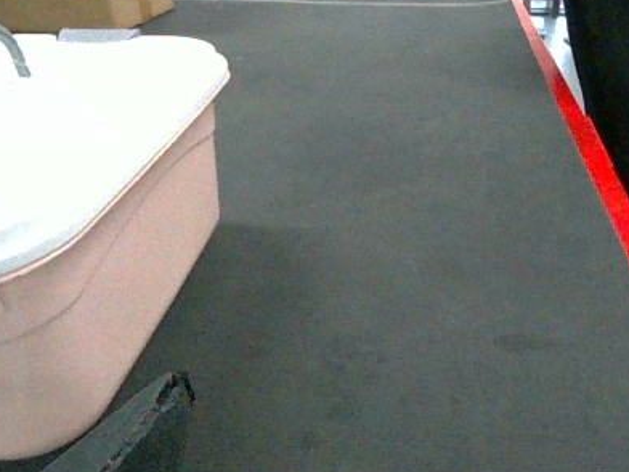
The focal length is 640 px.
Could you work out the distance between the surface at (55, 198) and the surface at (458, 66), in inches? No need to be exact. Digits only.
32
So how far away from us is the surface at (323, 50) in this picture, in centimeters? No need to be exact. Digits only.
110
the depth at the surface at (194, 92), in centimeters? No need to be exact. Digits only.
44
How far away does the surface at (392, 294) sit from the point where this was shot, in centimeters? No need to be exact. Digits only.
48
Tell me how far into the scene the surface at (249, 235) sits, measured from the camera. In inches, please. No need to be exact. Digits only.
22
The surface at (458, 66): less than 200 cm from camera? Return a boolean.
True
